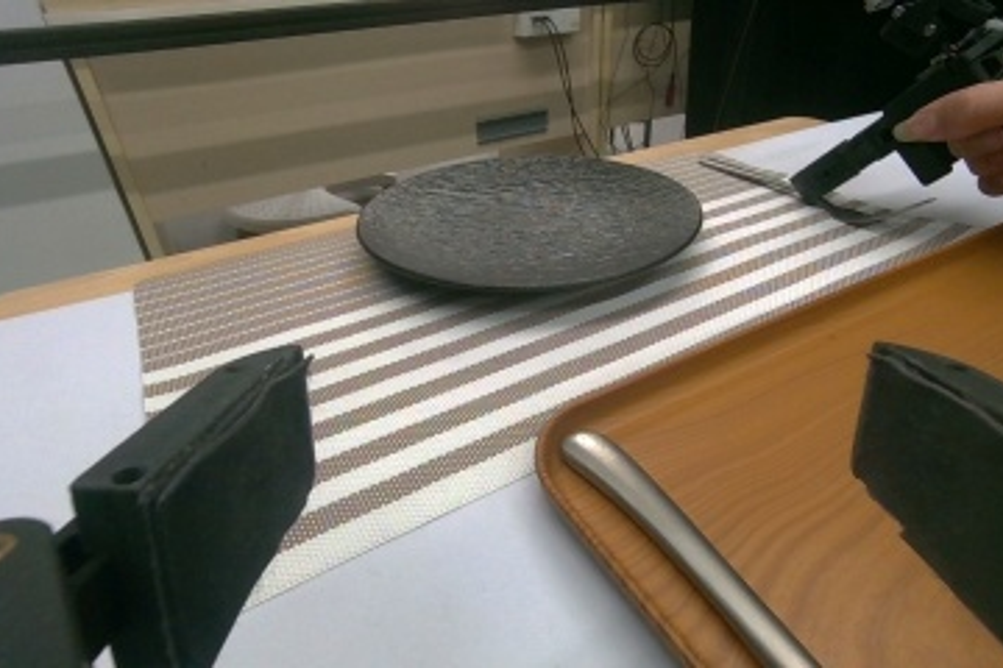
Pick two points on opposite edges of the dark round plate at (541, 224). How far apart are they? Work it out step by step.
Physical size ~ 19.8 cm
Opposite edges: (358, 224), (700, 224)
Apparent size = 700 - 358 = 342 px
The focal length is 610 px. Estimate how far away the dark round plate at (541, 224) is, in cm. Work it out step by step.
Depth = focal length * physical size / apparent size = 610 * 19.8 / 342 = 35.3 cm
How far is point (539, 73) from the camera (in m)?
1.53
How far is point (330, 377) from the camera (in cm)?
26.9
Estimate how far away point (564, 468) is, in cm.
21.2
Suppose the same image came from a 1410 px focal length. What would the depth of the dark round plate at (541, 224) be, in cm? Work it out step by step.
Depth = focal length * physical size / apparent size = 1410 * 19.8 / 342 = 81.6 cm
